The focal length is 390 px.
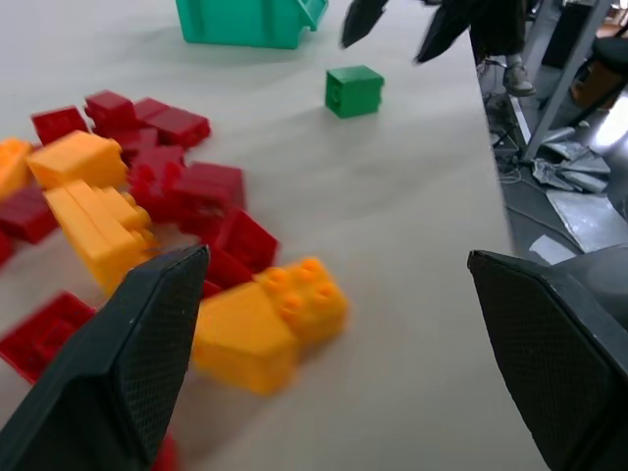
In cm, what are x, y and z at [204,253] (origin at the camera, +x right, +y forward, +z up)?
(-2.8, 10.0, -0.4)

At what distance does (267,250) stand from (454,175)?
5.68 inches

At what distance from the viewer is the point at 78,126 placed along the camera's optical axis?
25.6cm

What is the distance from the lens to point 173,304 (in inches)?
2.98

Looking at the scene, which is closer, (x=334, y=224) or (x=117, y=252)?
(x=117, y=252)

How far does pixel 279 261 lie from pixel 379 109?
197 millimetres

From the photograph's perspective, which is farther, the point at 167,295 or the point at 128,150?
the point at 128,150

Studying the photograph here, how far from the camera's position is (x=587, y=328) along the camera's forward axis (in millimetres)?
63

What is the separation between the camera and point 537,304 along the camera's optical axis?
0.074 m

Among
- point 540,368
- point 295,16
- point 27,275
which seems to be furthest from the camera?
point 295,16

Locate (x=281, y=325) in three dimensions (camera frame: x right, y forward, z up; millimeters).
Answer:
(-11, 136, -31)

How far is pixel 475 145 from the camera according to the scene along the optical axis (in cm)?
28.6

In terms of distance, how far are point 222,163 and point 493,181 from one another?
0.180 metres

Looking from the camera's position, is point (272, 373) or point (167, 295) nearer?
point (167, 295)

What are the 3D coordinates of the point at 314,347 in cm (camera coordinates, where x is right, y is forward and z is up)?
(0.0, 15.6, -4.5)

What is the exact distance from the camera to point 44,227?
198mm

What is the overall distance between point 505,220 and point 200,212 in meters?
0.171

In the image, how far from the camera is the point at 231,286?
6.47 inches

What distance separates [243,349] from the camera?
0.418 ft

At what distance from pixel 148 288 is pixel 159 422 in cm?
2.4

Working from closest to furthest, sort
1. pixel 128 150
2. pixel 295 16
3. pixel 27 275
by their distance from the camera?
pixel 27 275
pixel 128 150
pixel 295 16

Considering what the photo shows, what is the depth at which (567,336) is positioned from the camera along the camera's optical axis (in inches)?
2.57

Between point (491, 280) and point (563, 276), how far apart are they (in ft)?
0.062
